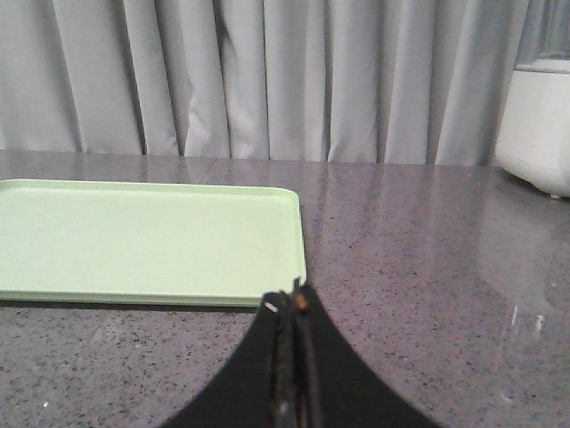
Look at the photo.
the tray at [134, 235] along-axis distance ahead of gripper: 29.1 cm
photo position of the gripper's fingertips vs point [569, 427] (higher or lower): Higher
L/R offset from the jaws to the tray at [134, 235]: Left 14.9 cm
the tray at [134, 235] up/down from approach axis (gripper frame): Down 10.9 cm
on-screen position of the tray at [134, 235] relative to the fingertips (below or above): Above
